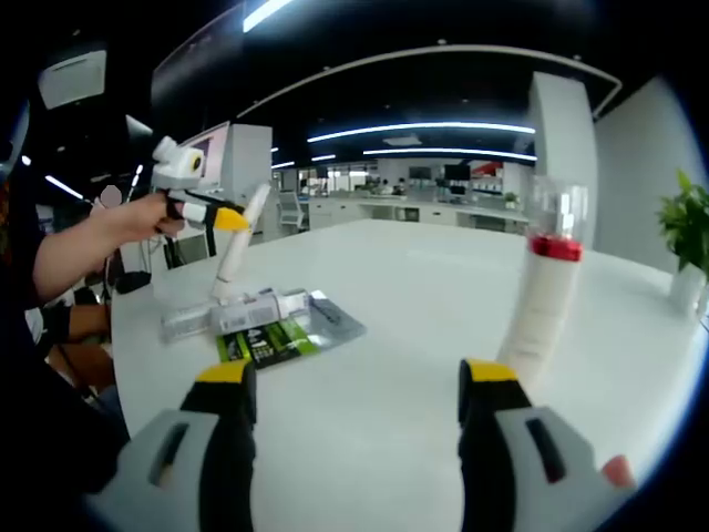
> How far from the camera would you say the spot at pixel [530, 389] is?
Roughly 12.0 cm from the viewpoint.
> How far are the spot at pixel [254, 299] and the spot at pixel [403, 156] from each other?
Around 512.9 cm.
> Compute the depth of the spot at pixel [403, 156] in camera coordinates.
I'd estimate 462.5 cm.
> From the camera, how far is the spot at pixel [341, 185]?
Somewhere near 484.7 cm.
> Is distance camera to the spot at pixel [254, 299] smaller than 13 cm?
no
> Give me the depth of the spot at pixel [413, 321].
27.3 cm.
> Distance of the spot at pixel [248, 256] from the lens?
54.5 cm or so.
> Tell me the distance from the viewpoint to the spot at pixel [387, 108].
Depth: 347.6 cm.
